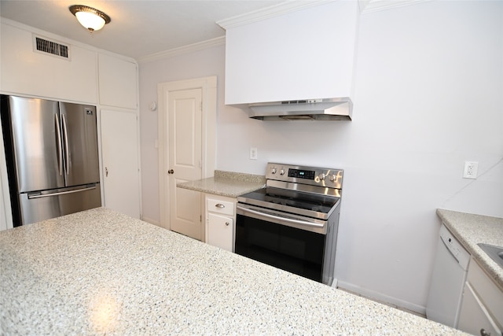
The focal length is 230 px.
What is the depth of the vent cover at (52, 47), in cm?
251.8
